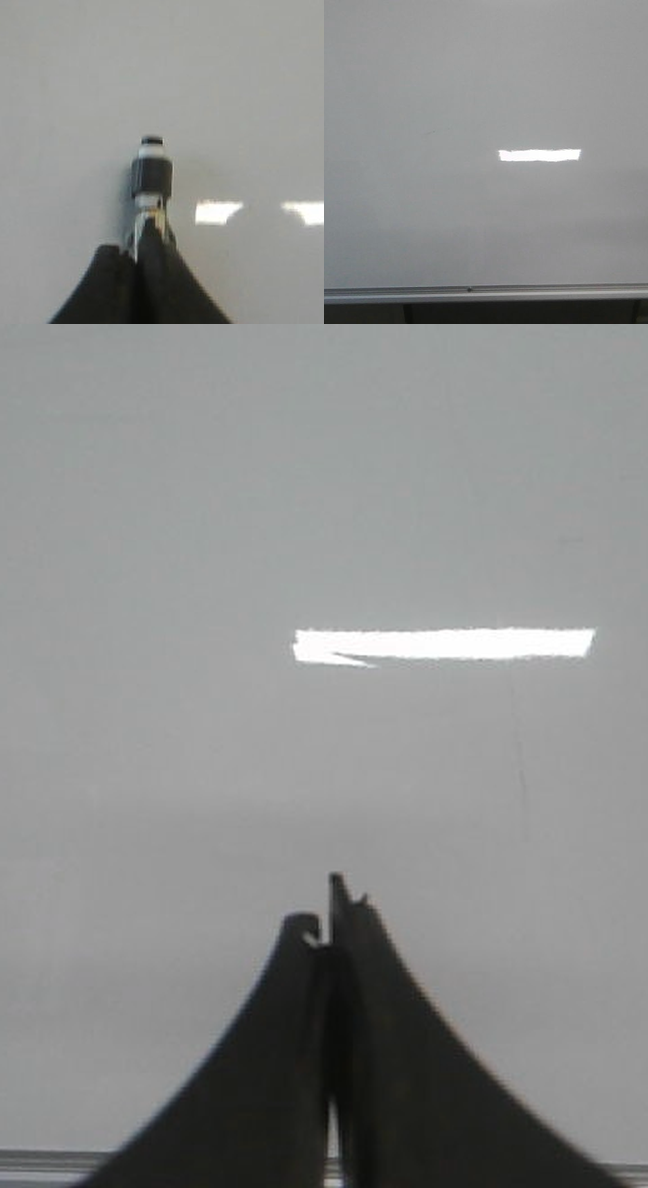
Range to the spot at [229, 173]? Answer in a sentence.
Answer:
It's roughly 37.9 cm from the lens.
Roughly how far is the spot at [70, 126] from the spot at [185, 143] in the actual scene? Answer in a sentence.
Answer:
It's about 7.3 cm.
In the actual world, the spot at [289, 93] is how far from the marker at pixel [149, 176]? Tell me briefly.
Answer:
Looks like 10.5 cm.
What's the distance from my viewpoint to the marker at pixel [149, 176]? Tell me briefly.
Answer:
36.1 cm, roughly.
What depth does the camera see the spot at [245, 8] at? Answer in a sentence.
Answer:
The camera is 39.6 cm from the spot at [245, 8].
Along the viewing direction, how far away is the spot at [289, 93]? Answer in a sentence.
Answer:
The camera is 38.8 cm from the spot at [289, 93].
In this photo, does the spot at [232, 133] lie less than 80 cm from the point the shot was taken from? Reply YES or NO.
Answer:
YES
